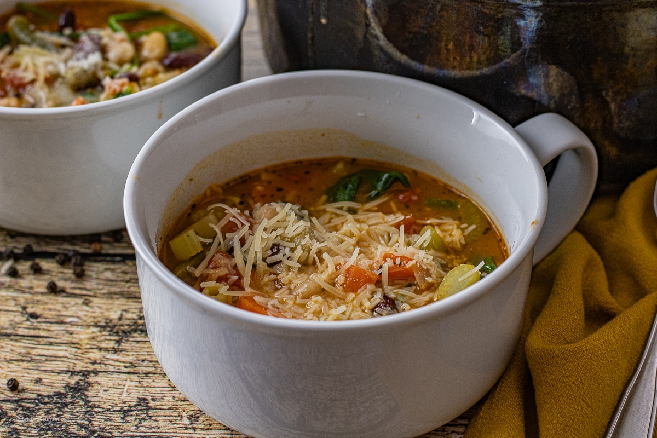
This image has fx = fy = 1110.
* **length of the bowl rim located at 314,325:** 11 centimeters
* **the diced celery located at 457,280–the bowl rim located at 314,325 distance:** 6 centimeters
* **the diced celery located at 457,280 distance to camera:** 32 centimeters
